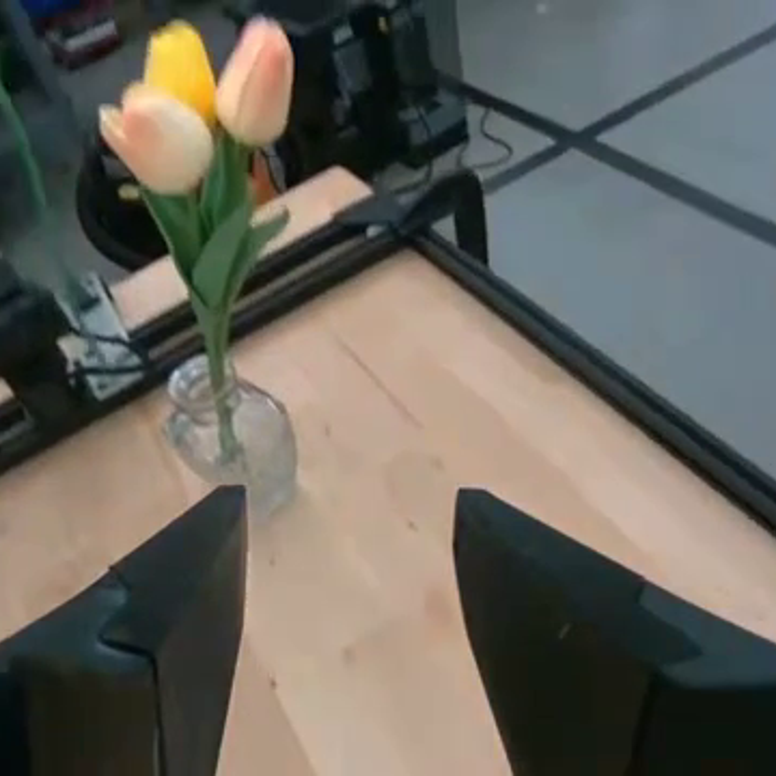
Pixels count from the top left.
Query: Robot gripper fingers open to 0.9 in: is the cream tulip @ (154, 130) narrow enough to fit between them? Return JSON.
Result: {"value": false}
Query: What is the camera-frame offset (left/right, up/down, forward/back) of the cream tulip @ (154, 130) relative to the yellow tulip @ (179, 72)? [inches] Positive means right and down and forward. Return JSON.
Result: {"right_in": -0.2, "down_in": 1.3, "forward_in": -1.0}
